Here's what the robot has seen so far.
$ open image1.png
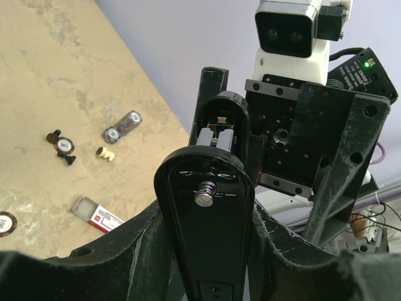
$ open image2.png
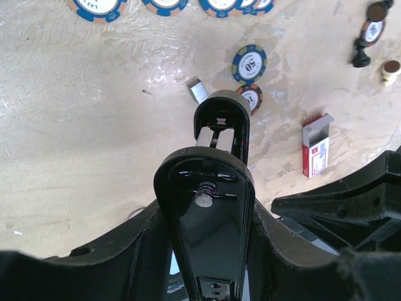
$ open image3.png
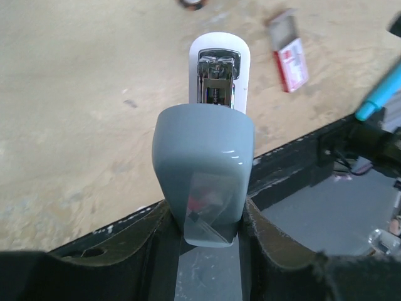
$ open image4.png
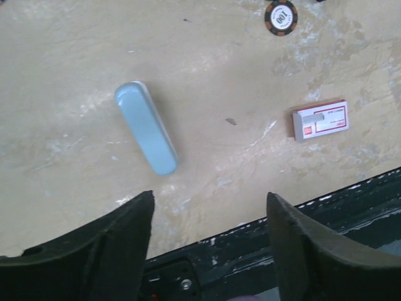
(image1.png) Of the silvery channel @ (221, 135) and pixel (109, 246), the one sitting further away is the silvery channel @ (221, 135).
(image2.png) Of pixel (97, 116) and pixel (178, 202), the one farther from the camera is pixel (97, 116).
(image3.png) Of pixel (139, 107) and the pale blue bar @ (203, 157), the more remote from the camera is pixel (139, 107).
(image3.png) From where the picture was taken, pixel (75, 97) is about 27 cm away.
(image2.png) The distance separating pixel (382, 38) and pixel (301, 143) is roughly 17 cm.
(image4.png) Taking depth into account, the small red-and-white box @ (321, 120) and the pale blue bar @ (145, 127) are 21 cm apart.
